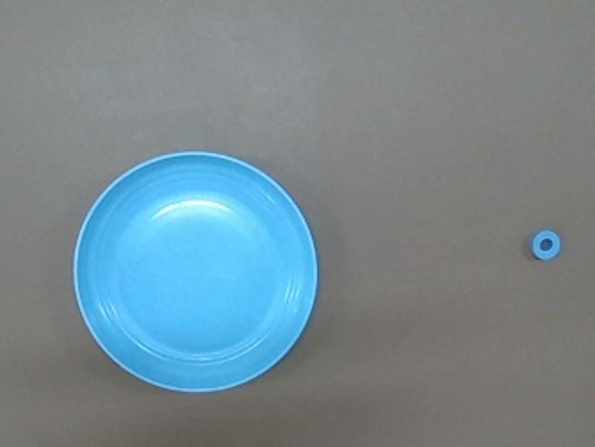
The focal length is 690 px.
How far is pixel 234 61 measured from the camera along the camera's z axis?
57.5 cm

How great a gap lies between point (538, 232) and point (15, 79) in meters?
0.455

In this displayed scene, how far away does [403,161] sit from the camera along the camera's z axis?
59.5cm

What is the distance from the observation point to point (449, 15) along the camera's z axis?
0.593m

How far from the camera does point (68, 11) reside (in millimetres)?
558

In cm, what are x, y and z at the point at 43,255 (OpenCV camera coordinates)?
(-21.1, 2.7, 56.3)

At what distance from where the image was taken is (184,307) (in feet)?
1.870

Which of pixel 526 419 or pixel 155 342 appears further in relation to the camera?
pixel 526 419

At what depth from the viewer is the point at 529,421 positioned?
0.618m

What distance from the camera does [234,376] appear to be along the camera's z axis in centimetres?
56.5

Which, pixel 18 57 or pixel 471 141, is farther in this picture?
pixel 471 141

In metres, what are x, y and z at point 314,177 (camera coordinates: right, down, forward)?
(0.013, -0.037, 0.587)

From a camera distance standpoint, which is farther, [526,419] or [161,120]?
[526,419]

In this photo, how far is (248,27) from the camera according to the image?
0.575m

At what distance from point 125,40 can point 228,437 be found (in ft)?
1.123

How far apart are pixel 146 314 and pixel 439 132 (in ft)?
0.944

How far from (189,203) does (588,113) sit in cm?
34.6

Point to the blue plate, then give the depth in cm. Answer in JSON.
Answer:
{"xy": [198, 271], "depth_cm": 57.2}
